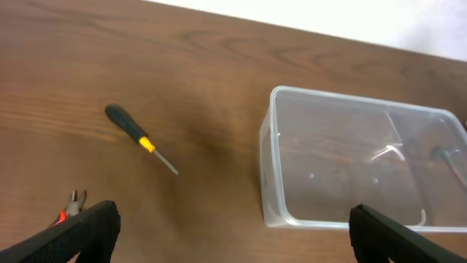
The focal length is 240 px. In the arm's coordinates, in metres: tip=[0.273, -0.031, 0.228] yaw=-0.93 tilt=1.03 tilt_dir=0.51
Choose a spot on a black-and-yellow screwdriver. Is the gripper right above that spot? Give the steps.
Black-and-yellow screwdriver: at (139, 137)
Going straight down, the gripper lands at: (194, 258)
Gap right in the picture ≈ -0.095 m
Gap up in the picture ≈ 0.155 m
Picture right, in the arm's axes = (cos(yaw), sin(yaw)) = (cos(-0.93), sin(-0.93)) = (0.598, -0.802)
Picture up, in the arm's axes = (-sin(yaw), cos(yaw)) = (0.802, 0.598)
Move = gap right × picture right + gap up × picture up = -0.095 × (0.598, -0.802) + 0.155 × (0.802, 0.598) = (0.068, 0.169) m
Target = tip + move = (0.273, -0.031) + (0.068, 0.169) = (0.341, 0.138) m
Distance to move = √(0.068² + 0.169²) = 0.182 m
Lined up (within 0.02 m)? 0.182 ≥ 0.02, so no
